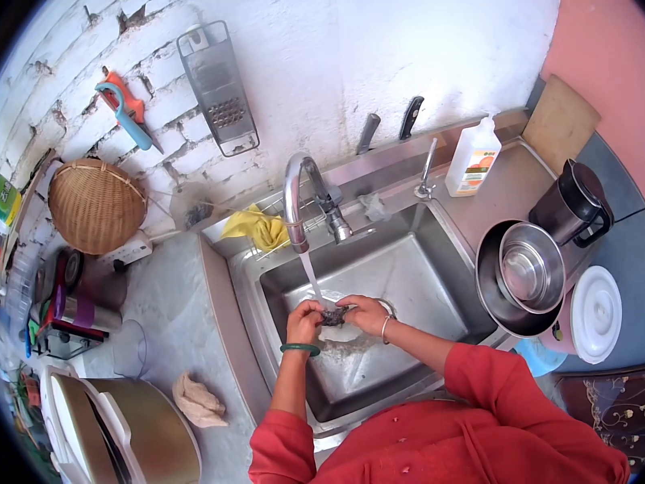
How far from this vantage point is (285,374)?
15.33 inches

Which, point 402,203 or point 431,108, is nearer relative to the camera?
point 431,108

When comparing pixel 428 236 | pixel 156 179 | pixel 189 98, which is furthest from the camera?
pixel 428 236

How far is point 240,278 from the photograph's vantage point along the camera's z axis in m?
0.650

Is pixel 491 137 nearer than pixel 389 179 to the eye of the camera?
Yes

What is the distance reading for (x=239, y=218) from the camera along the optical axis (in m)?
0.511

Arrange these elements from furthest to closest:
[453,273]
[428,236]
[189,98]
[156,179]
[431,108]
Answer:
[428,236]
[453,273]
[431,108]
[156,179]
[189,98]

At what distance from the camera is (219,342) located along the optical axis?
434mm

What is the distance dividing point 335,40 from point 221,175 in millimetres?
366

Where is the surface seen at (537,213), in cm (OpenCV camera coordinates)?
(66.6, -8.9, 55.1)

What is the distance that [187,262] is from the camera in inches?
20.68

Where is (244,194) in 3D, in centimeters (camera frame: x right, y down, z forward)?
(-19.3, -11.7, 58.4)

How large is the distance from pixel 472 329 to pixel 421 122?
64.9 cm

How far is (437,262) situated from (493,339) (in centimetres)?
32.9

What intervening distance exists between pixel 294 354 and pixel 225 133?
0.402 metres

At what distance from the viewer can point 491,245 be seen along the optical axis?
0.526m

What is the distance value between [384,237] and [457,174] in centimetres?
33.5

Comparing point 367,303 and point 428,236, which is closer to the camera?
point 367,303

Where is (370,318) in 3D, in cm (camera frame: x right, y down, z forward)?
(8.7, 14.4, 44.0)

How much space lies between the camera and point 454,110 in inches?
22.58

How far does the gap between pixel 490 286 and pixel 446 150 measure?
44.7 centimetres

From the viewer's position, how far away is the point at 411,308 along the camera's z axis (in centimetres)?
74.3

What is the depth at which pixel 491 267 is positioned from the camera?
0.533 metres
